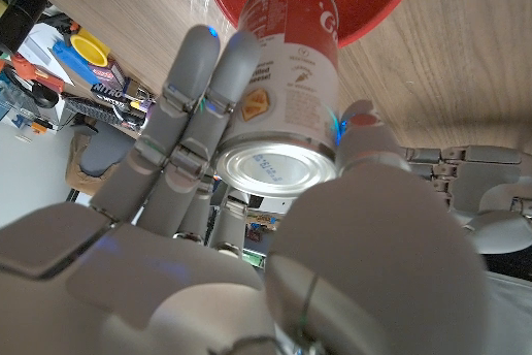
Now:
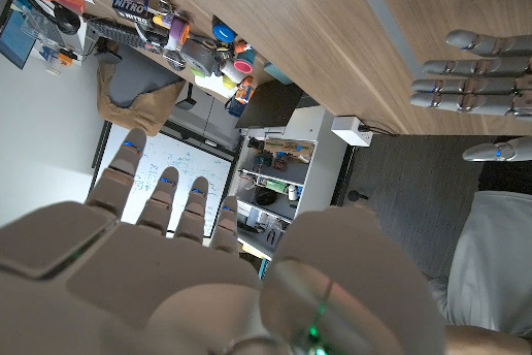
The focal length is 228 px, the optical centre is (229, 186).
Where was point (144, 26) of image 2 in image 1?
[122, 108]
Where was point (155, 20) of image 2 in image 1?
[132, 104]
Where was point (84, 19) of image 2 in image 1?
[62, 96]
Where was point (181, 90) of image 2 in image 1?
hidden
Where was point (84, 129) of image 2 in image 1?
[46, 196]
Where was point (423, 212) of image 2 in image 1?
hidden
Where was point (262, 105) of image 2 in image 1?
hidden
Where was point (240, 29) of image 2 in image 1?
hidden
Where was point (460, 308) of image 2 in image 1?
out of view
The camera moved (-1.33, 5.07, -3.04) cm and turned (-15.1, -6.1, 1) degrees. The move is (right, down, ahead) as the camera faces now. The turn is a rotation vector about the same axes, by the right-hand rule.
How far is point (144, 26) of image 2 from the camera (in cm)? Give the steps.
In image 1: (122, 108)
Lens distortion: small, but non-square pixels can throw off triangulation
Depth ≈ 77.9 cm
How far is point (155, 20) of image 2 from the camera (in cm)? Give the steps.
In image 1: (132, 104)
Lens distortion: small, but non-square pixels can throw off triangulation
Depth ≈ 72.7 cm
